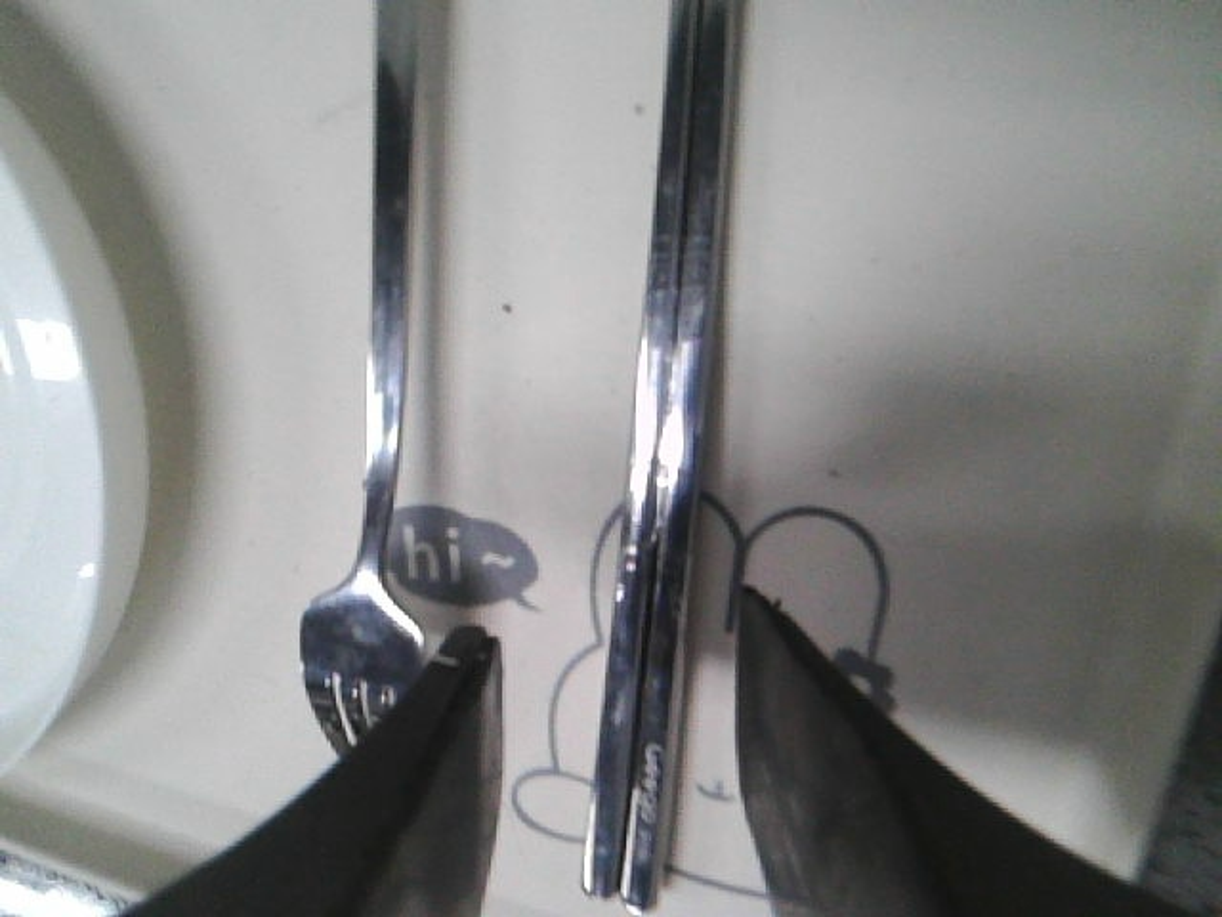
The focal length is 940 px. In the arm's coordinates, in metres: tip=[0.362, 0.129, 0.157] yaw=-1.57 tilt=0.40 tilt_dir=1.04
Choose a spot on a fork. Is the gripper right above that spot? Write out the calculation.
Fork: pixel (363, 644)
Going straight down, the gripper lands at: (710, 595)
Offset right in the image ≈ -0.057 m
Offset up in the image ≈ -0.008 m
Image right, in the arm's axes = (cos(yaw), sin(yaw)) = (cos(-1.57), sin(-1.57)) = (0.001, -1.000)
Image up, in the arm's axes = (-sin(yaw), cos(yaw)) = (1.000, 0.001)
Move = offset right · image right + offset up · image up = -0.057 · (0.001, -1.000) + (-0.008) · (1.000, 0.001) = (-0.008, 0.057) m
Goal = tip + move = (0.362, 0.129) + (-0.008, 0.057) = (0.354, 0.186) m
Distance to move = √((-0.008)² + 0.057²) = 0.058 m
Lined up (within 0.02 m)? 0.058 ≥ 0.02, so no
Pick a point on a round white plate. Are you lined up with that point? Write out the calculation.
Round white plate: pixel (100, 467)
Going straight down, the gripper lands at: (710, 595)
Offset right in the image ≈ -0.097 m
Offset up in the image ≈ 0.023 m
Image right, in the arm's axes = (cos(yaw), sin(yaw)) = (cos(-1.57), sin(-1.57)) = (0.001, -1.000)
Image up, in the arm's axes = (-sin(yaw), cos(yaw)) = (1.000, 0.001)
Move = offset right · image right + offset up · image up = -0.097 · (0.001, -1.000) + 0.023 · (1.000, 0.001) = (0.023, 0.097) m
Goal = tip + move = (0.362, 0.129) + (0.023, 0.097) = (0.385, 0.226) m
Distance to move = √(0.023² + 0.097²) = 0.100 m
Lined up (within 0.02 m)? 0.100 ≥ 0.02, so no
